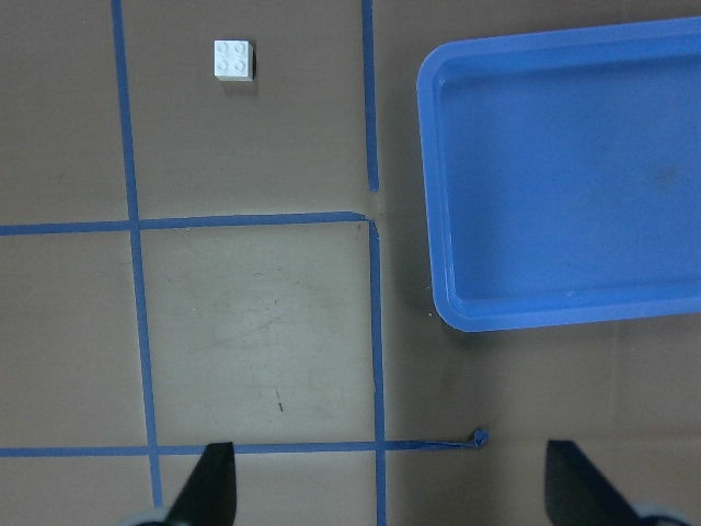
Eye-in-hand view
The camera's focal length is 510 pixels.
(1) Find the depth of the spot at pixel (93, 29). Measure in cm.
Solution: 49.3
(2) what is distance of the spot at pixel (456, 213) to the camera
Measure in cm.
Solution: 50.0
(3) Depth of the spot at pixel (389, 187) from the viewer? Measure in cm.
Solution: 50.2
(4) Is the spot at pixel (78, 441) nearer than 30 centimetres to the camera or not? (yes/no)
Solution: no
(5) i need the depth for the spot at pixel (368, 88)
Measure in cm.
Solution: 49.2
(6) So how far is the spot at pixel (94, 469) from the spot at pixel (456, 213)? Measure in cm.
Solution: 47.0
